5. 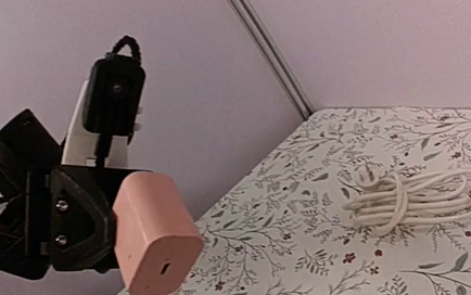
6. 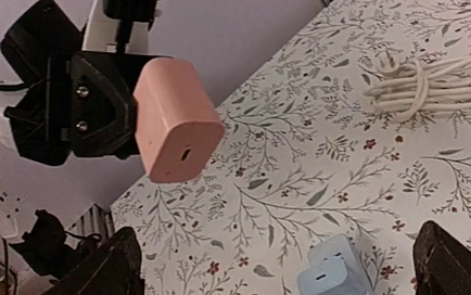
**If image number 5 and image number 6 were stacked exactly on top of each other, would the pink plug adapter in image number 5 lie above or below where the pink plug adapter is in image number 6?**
below

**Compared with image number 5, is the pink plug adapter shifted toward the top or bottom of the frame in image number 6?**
top

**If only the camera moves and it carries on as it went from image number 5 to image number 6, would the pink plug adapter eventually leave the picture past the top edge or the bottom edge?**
the top edge

